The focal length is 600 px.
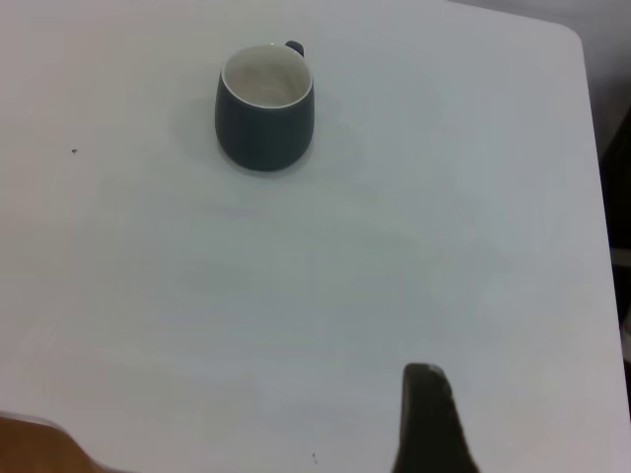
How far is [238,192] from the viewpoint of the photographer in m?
0.55

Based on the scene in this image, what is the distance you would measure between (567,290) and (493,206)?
0.10 m

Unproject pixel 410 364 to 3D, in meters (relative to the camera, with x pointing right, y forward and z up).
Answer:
(0.081, 0.483, -0.099)

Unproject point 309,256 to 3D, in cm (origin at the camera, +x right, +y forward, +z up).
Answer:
(-0.1, 52.3, -1.3)

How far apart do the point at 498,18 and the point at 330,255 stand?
1.263 feet

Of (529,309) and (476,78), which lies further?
(476,78)

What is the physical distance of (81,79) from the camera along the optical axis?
1.955 feet

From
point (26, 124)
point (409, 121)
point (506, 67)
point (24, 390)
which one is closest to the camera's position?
point (24, 390)

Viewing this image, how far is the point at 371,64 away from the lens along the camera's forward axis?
649mm

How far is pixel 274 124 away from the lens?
0.52 metres

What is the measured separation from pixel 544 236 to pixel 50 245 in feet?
1.43

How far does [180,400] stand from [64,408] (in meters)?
0.08

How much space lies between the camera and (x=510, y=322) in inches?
20.14

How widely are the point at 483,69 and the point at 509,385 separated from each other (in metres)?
0.35

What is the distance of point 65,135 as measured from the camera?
0.56 meters

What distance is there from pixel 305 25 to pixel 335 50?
0.160ft

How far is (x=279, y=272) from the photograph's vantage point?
1.682 ft

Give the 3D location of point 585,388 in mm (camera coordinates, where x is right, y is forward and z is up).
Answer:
(222, 489, -119)

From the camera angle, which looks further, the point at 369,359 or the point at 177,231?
the point at 177,231

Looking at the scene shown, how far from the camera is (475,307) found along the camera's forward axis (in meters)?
0.52

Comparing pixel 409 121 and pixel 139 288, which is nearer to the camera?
pixel 139 288

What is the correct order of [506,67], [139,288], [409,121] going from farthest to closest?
[506,67] > [409,121] > [139,288]

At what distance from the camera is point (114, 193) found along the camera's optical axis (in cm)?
53.5
